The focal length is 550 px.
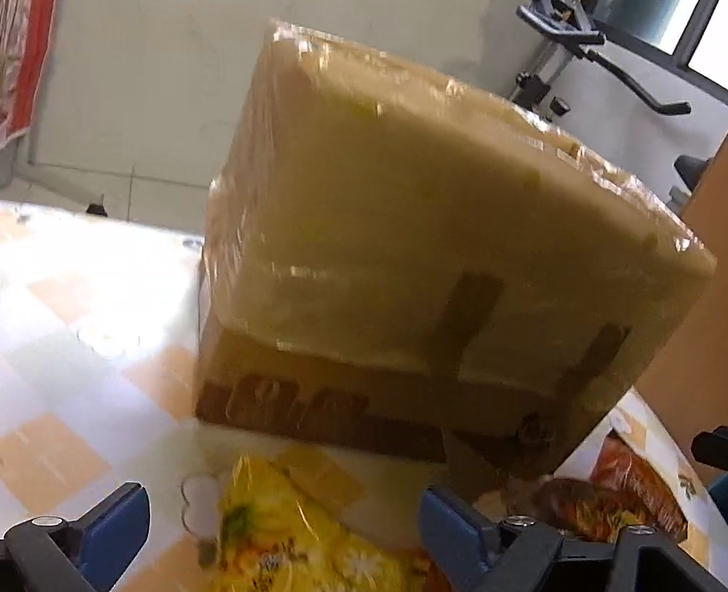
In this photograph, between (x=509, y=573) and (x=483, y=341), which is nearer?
(x=509, y=573)

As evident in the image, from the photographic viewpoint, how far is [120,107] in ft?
4.497

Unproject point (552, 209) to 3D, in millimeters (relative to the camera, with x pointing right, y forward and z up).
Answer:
(88, 246, 42)

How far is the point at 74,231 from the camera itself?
40.0cm

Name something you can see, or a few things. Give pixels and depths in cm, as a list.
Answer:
- yellow snack packet [300,566]: 17.8 cm
- orange snack packet [636,487]: 33.8 cm

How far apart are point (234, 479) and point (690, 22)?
1.733 metres

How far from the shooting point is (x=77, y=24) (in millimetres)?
1188

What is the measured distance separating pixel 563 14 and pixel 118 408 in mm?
1462

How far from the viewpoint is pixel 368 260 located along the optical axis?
0.817ft

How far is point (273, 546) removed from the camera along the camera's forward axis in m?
0.184

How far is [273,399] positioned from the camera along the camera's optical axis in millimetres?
293

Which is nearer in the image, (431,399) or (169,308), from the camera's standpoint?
(431,399)

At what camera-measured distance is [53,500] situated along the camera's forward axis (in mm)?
220

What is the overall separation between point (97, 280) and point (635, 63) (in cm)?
148.8

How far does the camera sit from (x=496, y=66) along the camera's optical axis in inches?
64.00

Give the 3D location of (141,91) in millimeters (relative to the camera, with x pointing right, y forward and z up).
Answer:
(-589, 1367, 582)
